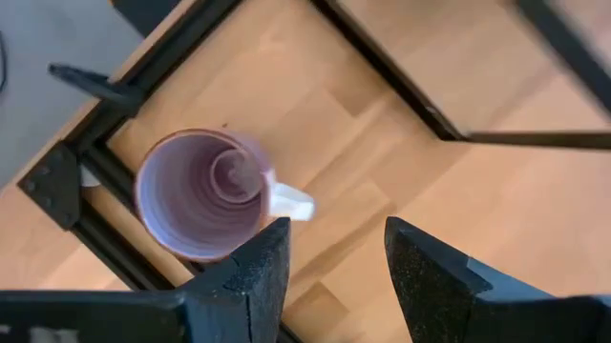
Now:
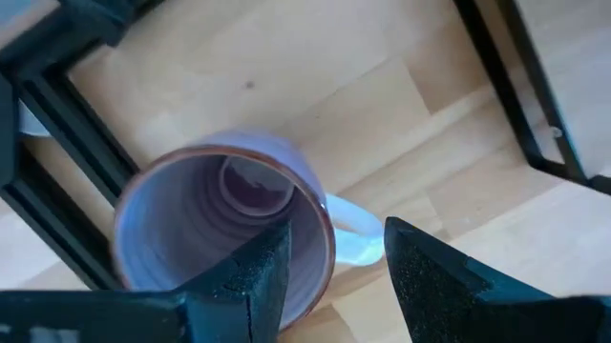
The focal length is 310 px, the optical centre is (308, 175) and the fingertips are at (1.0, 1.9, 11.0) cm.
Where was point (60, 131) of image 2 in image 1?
[106, 180]
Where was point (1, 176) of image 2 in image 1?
[72, 217]
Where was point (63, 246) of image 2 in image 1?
[118, 266]
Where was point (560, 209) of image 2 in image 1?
[477, 169]
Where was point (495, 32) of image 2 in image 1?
[380, 55]
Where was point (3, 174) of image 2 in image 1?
[73, 215]
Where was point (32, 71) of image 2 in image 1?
[87, 145]
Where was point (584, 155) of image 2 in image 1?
[455, 121]
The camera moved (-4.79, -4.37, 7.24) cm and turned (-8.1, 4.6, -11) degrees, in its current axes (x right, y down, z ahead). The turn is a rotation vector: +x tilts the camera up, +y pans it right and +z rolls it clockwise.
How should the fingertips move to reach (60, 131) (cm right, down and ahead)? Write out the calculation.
In image 1: (106, 180)
Lens distortion: small
With the camera's turn undone = (106, 180) rotated by (8.1, -4.6, 11) degrees = (72, 91)
Parallax in y = 91 - 131 = -40 px
Pixels from centre = 91 - 175 = -84 px
Depth = (focal length * move down - pixels from centre * move ahead) / parallax = (310 * (-4.37) - (-84) * 7.24) / (-40) = (-1354.7 - (-608.16)) / (-40) = -746.54 / (-40) = 18.7 cm
Right of the camera ≈ -15.2 cm
Down from the camera ≈ -2.6 cm
From the fingertips = (right, down, depth) - fingertips = (-15.2, -2.6, 18.7) - (1.0, 1.9, 11.0) = (-16.2, -4.5, 7.7) cm
Between the fingers? no
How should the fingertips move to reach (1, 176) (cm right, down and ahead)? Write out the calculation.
In image 1: (72, 217)
Lens distortion: small
With the camera's turn undone = (72, 217) rotated by (8.1, -4.6, 11) degrees = (30, 123)
Parallax in y = 123 - 176 = -53 px
Pixels from centre = 123 - 175 = -52 px
Depth = (focal length * move down - pixels from centre * move ahead) / parallax = (310 * (-4.37) - (-52) * 7.24) / (-53) = (-1354.7 - (-376.48)) / (-53) = -978.22 / (-53) = 18.5 cm
Right of the camera ≈ -18.5 cm
Down from the camera ≈ 0.1 cm
From the fingertips = (right, down, depth) - fingertips = (-18.5, 0.1, 18.5) - (1.0, 1.9, 11.0) = (-19.5, -1.8, 7.5) cm
Between the fingers? no
